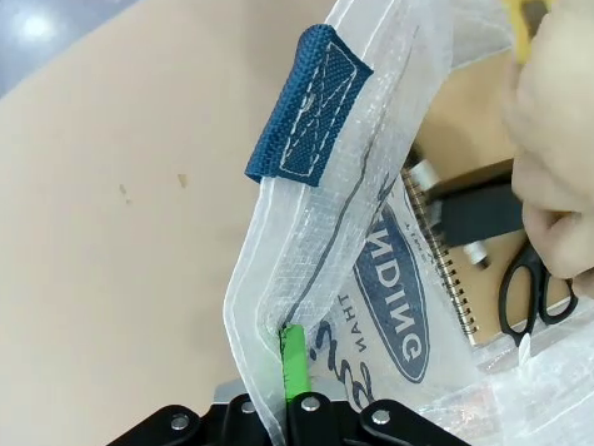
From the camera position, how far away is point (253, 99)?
1.234 feet

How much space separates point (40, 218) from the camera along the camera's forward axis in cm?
40.0

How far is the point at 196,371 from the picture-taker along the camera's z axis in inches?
14.69

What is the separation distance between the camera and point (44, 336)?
395 mm

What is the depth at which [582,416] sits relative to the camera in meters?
0.33

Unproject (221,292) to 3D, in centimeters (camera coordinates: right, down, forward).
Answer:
(-6.3, 5.8, 37.3)

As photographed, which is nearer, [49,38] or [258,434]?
[258,434]

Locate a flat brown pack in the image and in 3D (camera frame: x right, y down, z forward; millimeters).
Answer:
(454,257), at (118, 25, 324)

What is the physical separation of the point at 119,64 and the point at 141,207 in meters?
0.14

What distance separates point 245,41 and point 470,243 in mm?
252

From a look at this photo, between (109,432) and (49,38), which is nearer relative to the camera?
(109,432)

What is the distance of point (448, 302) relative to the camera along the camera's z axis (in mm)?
335

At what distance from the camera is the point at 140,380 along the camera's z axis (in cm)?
37.9

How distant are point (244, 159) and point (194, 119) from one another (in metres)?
0.06

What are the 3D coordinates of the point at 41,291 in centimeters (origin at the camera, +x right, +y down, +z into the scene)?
(-25.2, 6.5, 39.7)

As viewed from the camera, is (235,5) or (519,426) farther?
(235,5)

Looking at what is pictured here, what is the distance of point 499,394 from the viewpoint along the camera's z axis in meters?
0.34

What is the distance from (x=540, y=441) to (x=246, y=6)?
47.2cm

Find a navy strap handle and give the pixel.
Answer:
[309,99]
